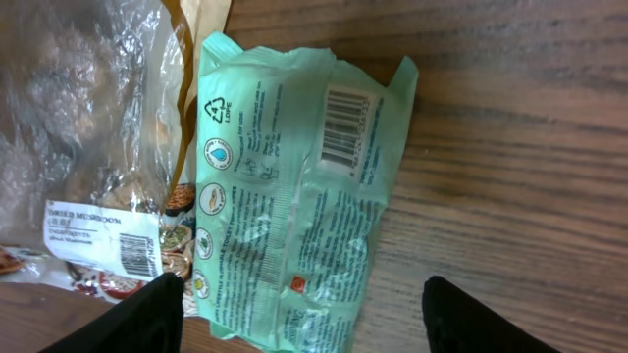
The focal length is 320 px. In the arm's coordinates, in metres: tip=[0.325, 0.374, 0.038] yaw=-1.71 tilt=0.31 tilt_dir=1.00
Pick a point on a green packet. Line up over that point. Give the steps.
Green packet: at (301, 135)
Going straight down, the gripper lands at: (326, 257)
Gap right in the image ≈ -0.010 m
Gap up in the image ≈ 0.042 m
Image right, in the arm's axes = (cos(yaw), sin(yaw)) = (cos(-1.71), sin(-1.71)) = (-0.139, -0.990)
Image up, in the arm's axes = (-sin(yaw), cos(yaw)) = (0.990, -0.139)
Move = gap right × image right + gap up × image up = -0.010 × (-0.139, -0.990) + 0.042 × (0.990, -0.139) = (0.043, 0.004) m
Target = tip + move = (0.325, 0.374) + (0.043, 0.004) = (0.368, 0.378) m
Distance to move = √(0.043² + 0.004²) = 0.043 m
Lined up before the move (within 0.02 m)? 0.043 ≥ 0.02, so no
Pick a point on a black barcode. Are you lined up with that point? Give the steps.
Black barcode: at (135, 245)
Going straight down, the gripper lands at: (326, 257)
Gap right in the image ≈ -0.085 m
Gap up in the image ≈ -0.009 m (as if seen from straight overhead; perspective puts the point's pixel above the landing spot)
Image right, in the arm's axes = (cos(yaw), sin(yaw)) = (cos(-1.71), sin(-1.71)) = (-0.139, -0.990)
Image up, in the arm's axes = (-sin(yaw), cos(yaw)) = (0.990, -0.139)
Move = gap right × image right + gap up × image up = -0.085 × (-0.139, -0.990) + (-0.009) × (0.990, -0.139) = (0.003, 0.085) m
Target = tip + move = (0.325, 0.374) + (0.003, 0.085) = (0.328, 0.459) m
Distance to move = √(0.003² + 0.085²) = 0.085 m
Lined up (within 0.02 m)? 0.085 ≥ 0.02, so no
